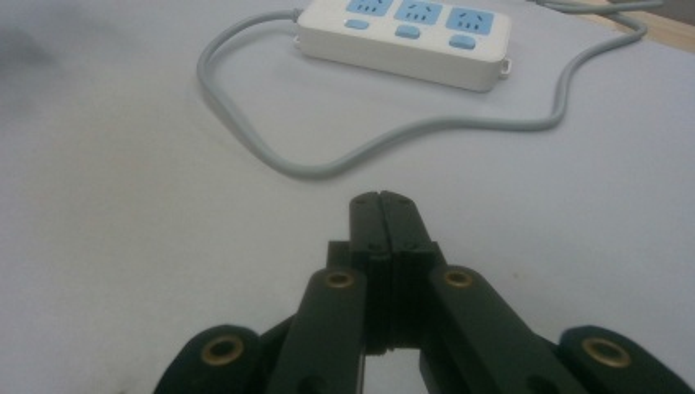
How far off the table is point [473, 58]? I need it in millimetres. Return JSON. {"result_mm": 28}
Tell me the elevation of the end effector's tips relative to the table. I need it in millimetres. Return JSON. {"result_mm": 88}
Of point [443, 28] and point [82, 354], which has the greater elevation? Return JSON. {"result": "point [443, 28]"}
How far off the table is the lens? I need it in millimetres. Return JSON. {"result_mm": 184}
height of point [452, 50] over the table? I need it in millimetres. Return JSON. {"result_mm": 29}
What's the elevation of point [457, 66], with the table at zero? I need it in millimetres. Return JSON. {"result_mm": 19}
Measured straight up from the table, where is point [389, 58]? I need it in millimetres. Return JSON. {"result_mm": 15}
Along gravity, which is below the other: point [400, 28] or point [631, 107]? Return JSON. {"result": "point [631, 107]"}
